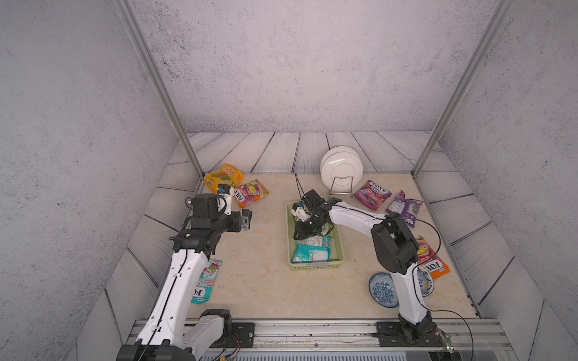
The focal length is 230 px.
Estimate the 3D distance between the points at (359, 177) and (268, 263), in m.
0.565
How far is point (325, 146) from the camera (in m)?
1.134
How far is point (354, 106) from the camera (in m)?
0.979
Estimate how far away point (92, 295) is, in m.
0.607
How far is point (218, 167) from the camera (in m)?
1.225
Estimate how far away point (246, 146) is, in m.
1.137
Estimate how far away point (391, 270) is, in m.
0.560
